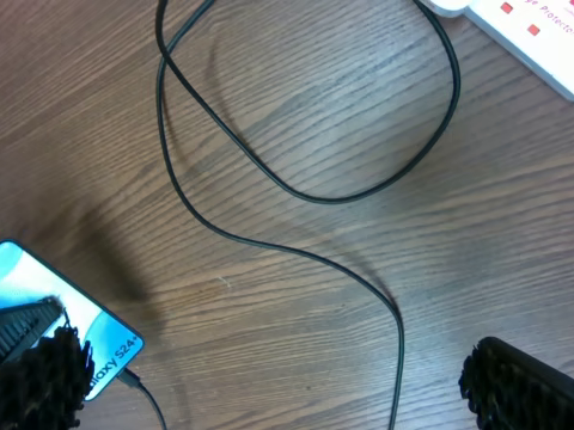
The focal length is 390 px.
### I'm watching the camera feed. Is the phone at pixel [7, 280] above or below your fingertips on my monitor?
above

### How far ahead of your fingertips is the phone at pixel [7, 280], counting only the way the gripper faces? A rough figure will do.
19 cm

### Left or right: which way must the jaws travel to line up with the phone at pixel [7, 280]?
left

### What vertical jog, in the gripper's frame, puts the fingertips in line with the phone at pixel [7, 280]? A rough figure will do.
down 11 cm

